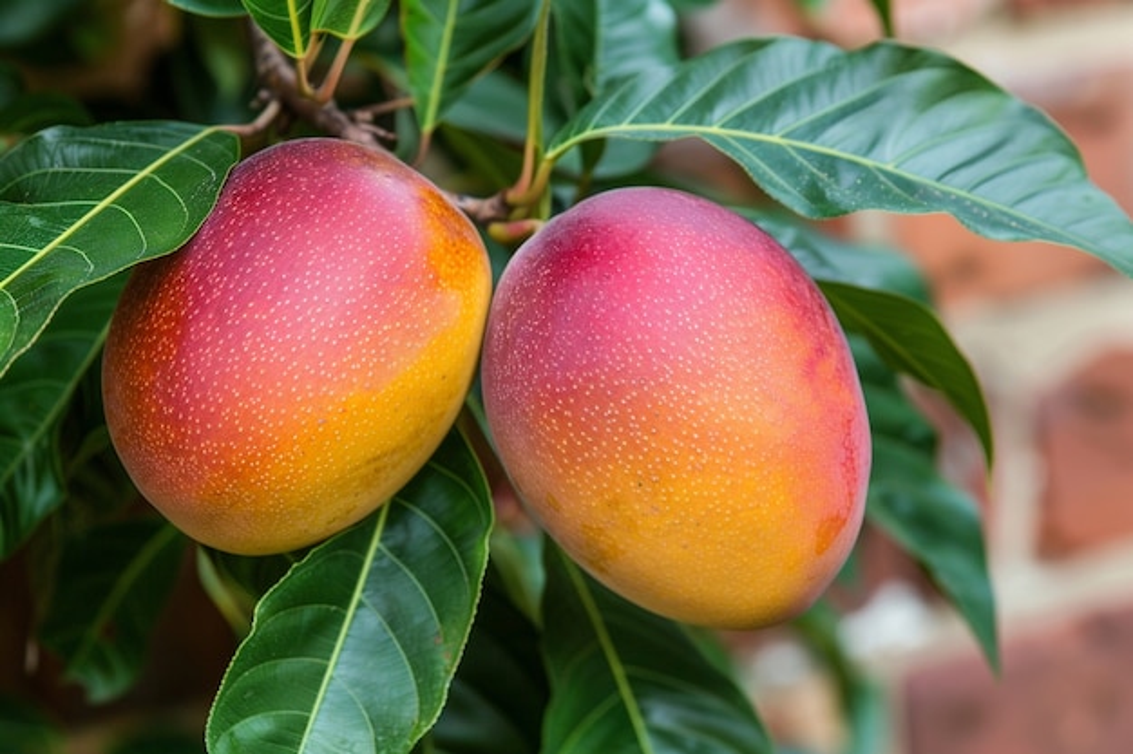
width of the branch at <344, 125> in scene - 1.1 centimetres
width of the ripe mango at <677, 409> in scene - 8.2 centimetres
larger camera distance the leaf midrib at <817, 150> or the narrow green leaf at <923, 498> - The narrow green leaf
